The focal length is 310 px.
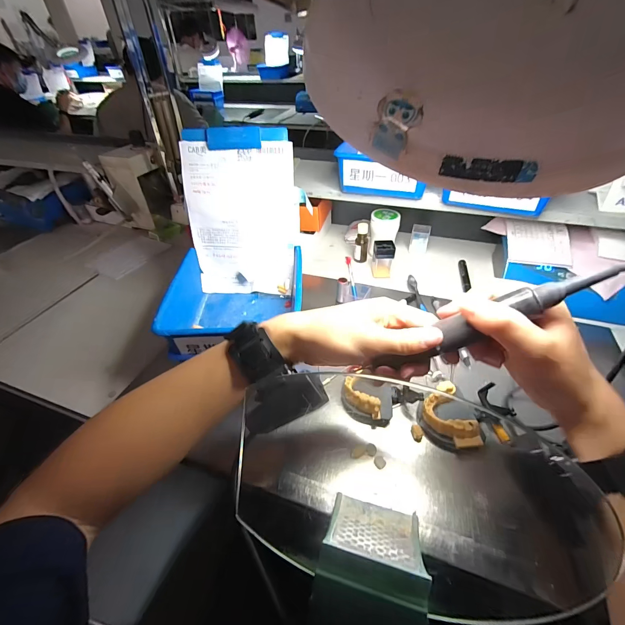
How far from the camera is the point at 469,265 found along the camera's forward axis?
1.932 feet

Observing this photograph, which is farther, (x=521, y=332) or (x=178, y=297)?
(x=178, y=297)

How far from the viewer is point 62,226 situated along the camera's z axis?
2.507 ft

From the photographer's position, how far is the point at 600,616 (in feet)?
0.736

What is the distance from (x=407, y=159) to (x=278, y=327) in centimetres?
16.0

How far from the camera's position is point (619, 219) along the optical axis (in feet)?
1.463

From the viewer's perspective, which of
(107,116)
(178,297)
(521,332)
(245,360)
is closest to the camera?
(521,332)

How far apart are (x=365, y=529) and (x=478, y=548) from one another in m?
0.105

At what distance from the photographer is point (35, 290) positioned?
79.0cm

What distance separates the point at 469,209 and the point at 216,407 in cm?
45.5

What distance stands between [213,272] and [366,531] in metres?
0.378

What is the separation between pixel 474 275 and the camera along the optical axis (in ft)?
1.863

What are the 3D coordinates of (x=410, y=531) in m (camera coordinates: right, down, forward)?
(0.087, 0.192, 0.275)

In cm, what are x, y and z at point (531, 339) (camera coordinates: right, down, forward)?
(14.8, 1.8, 21.2)

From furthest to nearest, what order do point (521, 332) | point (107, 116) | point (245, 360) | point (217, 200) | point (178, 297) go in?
1. point (107, 116)
2. point (217, 200)
3. point (178, 297)
4. point (245, 360)
5. point (521, 332)

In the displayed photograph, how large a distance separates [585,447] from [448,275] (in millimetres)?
381

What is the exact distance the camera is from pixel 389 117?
0.153 metres

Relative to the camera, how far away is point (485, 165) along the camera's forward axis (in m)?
0.147

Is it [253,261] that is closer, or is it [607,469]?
[607,469]

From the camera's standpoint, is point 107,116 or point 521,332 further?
point 107,116

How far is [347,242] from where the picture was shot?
684mm

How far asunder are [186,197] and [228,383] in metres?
0.297

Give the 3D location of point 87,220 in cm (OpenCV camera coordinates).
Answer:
(-58.7, -24.0, 81.7)
